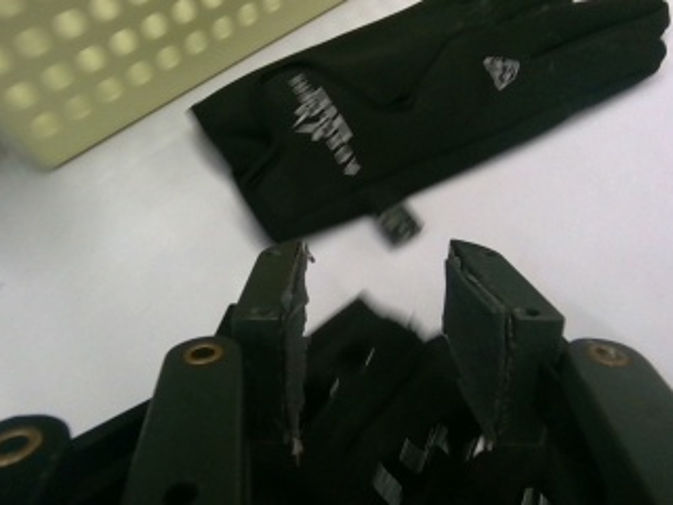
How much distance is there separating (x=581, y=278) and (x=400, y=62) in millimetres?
109

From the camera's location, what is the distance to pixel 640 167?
177 mm

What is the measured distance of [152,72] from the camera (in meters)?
0.21

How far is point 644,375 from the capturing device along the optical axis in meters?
0.06

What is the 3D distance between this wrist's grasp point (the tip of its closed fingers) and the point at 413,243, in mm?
60

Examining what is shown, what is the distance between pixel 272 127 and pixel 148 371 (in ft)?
0.33

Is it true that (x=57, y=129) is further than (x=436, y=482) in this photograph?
Yes

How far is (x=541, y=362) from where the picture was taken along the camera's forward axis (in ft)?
0.24

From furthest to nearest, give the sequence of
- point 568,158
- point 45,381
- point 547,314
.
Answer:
point 568,158
point 45,381
point 547,314

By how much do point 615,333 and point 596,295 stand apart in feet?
0.04

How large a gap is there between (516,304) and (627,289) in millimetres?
102

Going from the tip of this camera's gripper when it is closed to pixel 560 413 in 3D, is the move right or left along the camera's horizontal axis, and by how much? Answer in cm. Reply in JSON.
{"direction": "right", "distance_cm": 2.4}

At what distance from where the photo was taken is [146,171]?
0.20 meters

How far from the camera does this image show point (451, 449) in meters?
0.11

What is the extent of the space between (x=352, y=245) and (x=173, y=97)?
0.406ft

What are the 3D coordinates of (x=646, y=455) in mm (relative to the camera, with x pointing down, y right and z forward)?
(22, 34, 50)

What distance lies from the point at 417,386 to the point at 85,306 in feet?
0.41

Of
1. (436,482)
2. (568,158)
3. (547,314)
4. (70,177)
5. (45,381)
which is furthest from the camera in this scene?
(70,177)

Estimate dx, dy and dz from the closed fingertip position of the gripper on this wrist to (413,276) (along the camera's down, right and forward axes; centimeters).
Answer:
(0.2, 1.8, 4.9)

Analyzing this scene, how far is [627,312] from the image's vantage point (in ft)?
0.48

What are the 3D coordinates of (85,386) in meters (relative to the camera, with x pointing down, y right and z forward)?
(0.045, -0.084, 0.153)

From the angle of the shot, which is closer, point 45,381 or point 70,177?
point 45,381

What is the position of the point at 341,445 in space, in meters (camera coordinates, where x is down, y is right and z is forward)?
(0.047, 0.001, 0.111)

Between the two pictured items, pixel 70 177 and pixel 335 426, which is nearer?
pixel 335 426

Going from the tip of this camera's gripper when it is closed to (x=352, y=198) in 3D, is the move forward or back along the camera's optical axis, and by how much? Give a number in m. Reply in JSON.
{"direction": "forward", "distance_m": 0.060}

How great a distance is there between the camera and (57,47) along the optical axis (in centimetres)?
17.6

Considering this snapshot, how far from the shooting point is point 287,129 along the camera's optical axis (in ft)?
0.58
